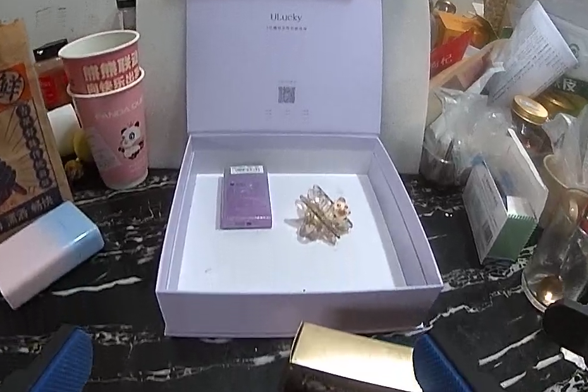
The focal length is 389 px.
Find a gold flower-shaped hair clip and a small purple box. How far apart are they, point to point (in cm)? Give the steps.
Gold flower-shaped hair clip: at (322, 213), depth ≈ 38.5 cm
Small purple box: at (246, 196), depth ≈ 42.0 cm
Difference across the image ≈ 7.8 cm
Depth difference = 42.0 - 38.5 = 3.5 cm
Total distance = √(difference across the image² + depth difference²) = √(7.8² + 3.5²) = 8.5 cm
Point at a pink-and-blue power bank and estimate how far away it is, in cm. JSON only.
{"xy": [42, 246], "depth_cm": 34.4}
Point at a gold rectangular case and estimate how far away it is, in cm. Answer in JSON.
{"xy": [351, 369], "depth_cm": 24.3}
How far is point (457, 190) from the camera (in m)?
0.460
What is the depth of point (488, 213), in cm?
36.2
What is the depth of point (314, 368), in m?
0.244
